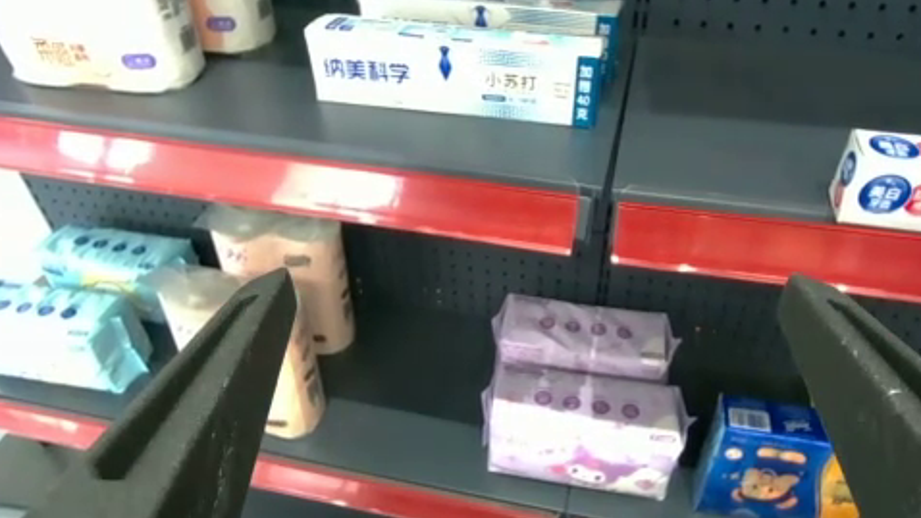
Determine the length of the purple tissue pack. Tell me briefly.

Best guess, 20.8 cm.

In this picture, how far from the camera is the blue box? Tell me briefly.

Somewhere near 61.9 cm.

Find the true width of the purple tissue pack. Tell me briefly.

Probably around 12.1 cm.

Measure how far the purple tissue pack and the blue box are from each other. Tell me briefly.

Just about 19.2 cm.

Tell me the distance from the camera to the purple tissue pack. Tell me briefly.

That's 68.2 cm.

